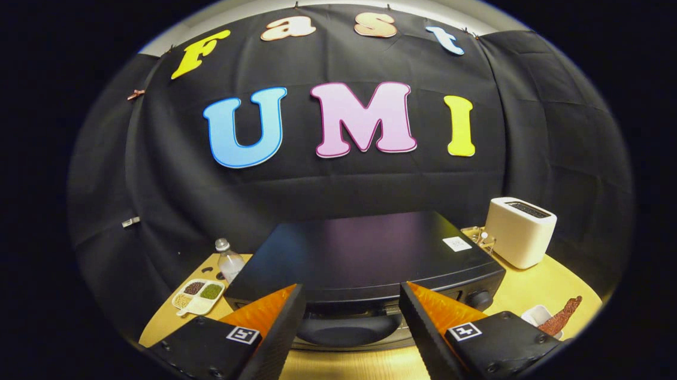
Prompt: Nearer to camera: the spot at 386,63, or the spot at 280,244?
Response: the spot at 280,244

Prompt: Work out whether the spot at 253,125 or the spot at 195,277 is the more distant one.
Response: the spot at 253,125

Prompt: What's the distance to the spot at 314,152 from the camera position? Roughly is fine.
Response: about 64 cm

